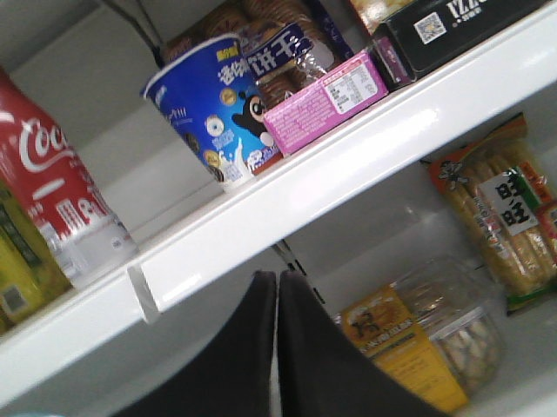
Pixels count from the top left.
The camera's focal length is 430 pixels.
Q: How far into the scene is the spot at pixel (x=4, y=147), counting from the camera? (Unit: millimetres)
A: roughly 290 mm
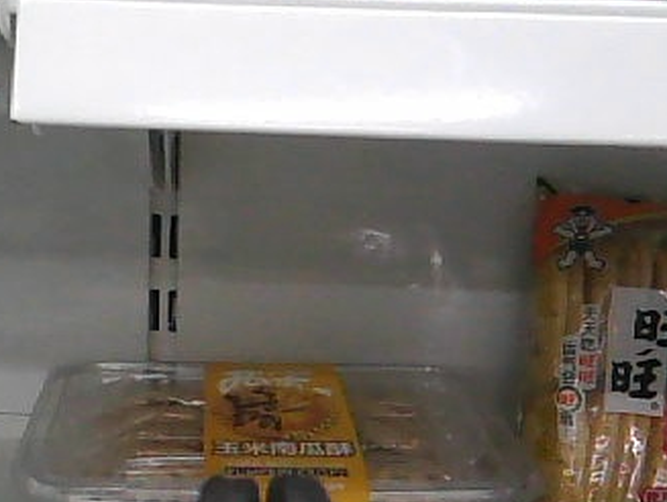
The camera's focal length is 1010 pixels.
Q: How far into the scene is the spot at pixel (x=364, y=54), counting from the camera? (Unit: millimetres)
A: roughly 227 mm
